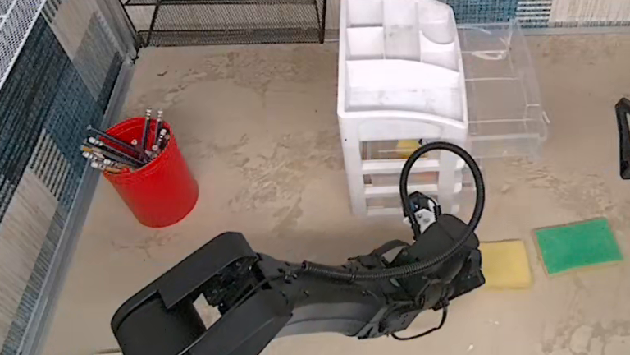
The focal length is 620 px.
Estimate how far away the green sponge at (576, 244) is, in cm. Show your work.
Physical size ≈ 12.4 cm
Opposite edges: (538, 253), (614, 235)
Apparent size = √((614 - 538)² + (253 - 235)²) = 78 px
Distance from the camera = focal length · physical size / apparent size = 620 · 12.4 / 78 = 98.6 cm
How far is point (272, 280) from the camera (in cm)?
50.9
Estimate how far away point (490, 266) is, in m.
0.91
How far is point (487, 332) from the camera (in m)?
0.87
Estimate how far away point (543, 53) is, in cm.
120.2
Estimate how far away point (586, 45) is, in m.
1.22
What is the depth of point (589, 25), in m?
1.28
